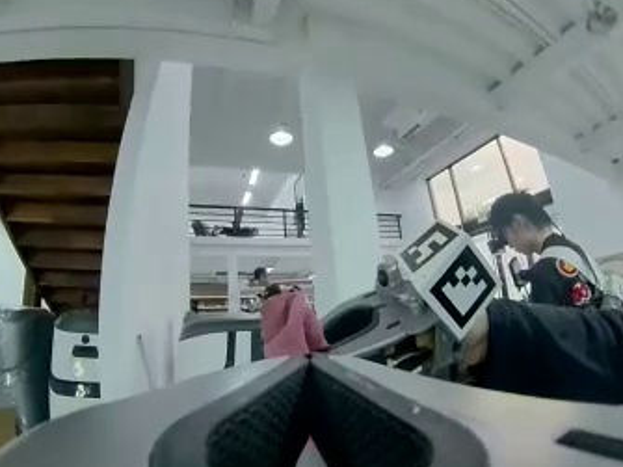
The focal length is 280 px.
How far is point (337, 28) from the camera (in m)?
1.458
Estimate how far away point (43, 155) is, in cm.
156.6
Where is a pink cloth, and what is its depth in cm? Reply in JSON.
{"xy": [291, 320], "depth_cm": 22.4}
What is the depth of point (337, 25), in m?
1.455
